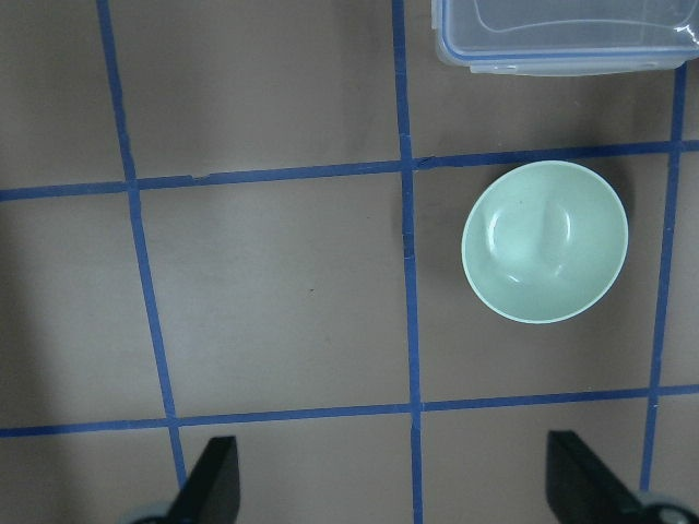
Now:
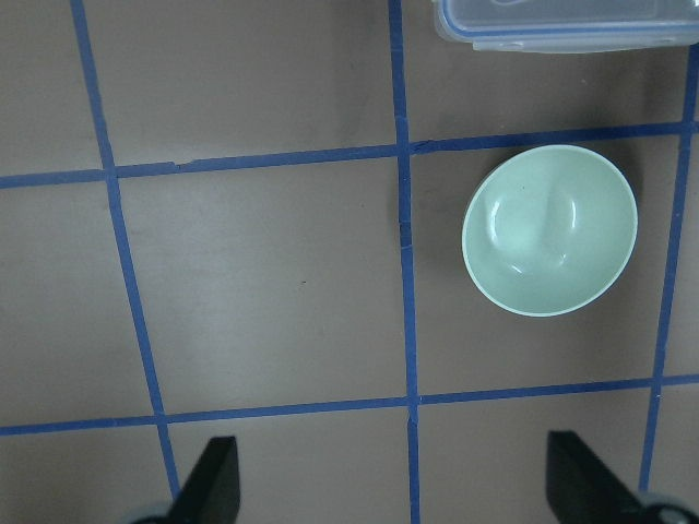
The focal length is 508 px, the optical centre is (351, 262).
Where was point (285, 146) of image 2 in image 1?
[296, 161]
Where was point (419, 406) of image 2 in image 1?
[422, 413]
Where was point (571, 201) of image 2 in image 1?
[566, 214]
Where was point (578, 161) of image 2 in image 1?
[571, 176]
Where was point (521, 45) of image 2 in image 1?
[515, 68]
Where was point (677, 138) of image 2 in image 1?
[666, 156]
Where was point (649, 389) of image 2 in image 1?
[646, 399]
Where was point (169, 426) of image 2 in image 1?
[180, 429]
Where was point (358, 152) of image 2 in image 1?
[364, 167]
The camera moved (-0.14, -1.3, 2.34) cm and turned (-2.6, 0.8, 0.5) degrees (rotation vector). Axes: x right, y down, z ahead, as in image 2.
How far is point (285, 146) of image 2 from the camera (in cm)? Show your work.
In image 1: (296, 161)
Lens distortion: small
Without the rotation = (296, 161) rotated by (2.6, -0.8, -0.5) degrees = (287, 137)
Disparity in y = 137 - 146 = -9 px, too small to triangulate
Depth by eye: about 42.0 cm
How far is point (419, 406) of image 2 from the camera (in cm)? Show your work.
In image 1: (422, 413)
Lens distortion: small
Without the rotation = (422, 413) rotated by (2.6, -0.8, -0.5) degrees = (415, 387)
Disparity in y = 387 - 406 = -19 px
Pixels from centre = 387 - 262 = 125 px
Depth = (focal length * move down - pixels from centre * move ahead) / disparity = (508 * (-1.3) - 125 * 2.34) / (-19) = (-660.4 - 292.5) / (-19) = -952.9 / (-19) = 50.2 cm
